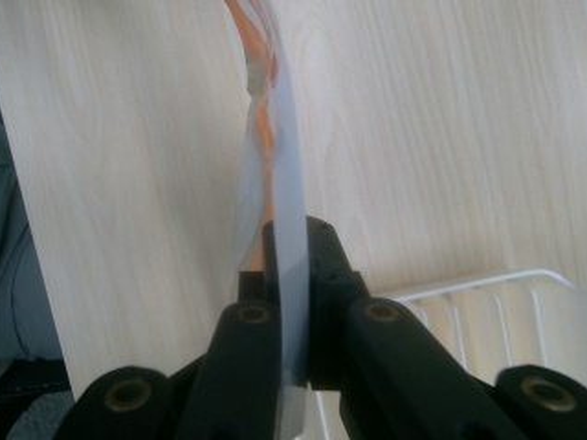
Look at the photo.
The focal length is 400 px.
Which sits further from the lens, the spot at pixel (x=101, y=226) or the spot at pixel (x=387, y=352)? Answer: spot at pixel (x=101, y=226)
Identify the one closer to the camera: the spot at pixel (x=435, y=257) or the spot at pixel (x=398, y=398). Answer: spot at pixel (x=398, y=398)
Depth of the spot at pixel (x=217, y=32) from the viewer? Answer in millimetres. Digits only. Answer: 317
